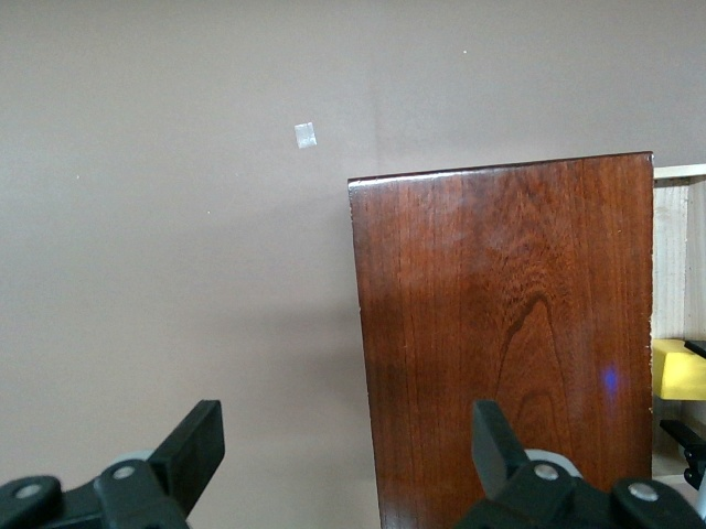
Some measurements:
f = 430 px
the surface at <436, 367>/the surface at <169, 67> farther from lens:
The surface at <169, 67>
closest to lens, the surface at <690, 400> or the surface at <479, 451>:
The surface at <479, 451>
the surface at <39, 348> distance from viewpoint:
61.2 centimetres
depth to the surface at <280, 247>:
58.1 centimetres
the surface at <448, 98> → the surface at <690, 400> length:
44.5 centimetres
the surface at <448, 98> observed depth:
55.0 centimetres
